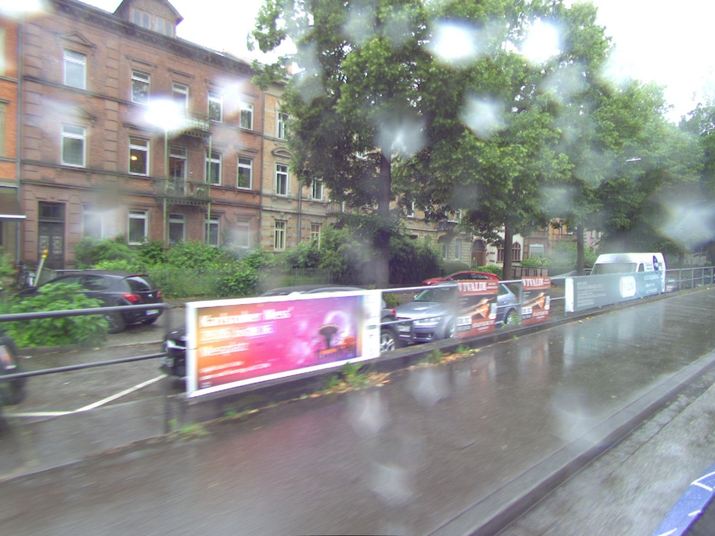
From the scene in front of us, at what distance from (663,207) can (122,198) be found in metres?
38.6

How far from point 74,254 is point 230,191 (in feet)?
29.8

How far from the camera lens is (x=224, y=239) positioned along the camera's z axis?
2681 cm

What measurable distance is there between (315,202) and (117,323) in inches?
840

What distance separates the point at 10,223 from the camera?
19721 mm

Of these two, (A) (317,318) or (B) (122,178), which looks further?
(B) (122,178)

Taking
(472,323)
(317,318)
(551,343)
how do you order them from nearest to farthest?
(317,318) → (472,323) → (551,343)

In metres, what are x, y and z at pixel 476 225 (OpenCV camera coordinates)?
(7.69, -2.63, 28.73)

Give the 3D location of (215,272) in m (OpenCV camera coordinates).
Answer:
(-6.22, 0.17, 19.28)

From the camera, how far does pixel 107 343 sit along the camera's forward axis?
394 inches

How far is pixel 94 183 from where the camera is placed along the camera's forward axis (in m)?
21.9

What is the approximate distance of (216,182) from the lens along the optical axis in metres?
26.7

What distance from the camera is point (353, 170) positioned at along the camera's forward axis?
60.6ft

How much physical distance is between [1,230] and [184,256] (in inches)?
304

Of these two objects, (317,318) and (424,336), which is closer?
(317,318)

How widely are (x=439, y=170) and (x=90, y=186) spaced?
17510 millimetres

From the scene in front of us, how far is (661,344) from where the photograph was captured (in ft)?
22.7

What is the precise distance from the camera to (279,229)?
97.5ft

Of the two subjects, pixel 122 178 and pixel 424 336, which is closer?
pixel 424 336

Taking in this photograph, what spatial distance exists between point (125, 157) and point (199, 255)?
623cm

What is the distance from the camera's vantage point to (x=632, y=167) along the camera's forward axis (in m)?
28.8

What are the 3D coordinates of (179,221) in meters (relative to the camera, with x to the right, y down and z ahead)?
(-10.14, -2.57, 25.13)

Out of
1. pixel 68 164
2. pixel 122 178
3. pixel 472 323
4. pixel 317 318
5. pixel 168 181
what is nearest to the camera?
pixel 317 318
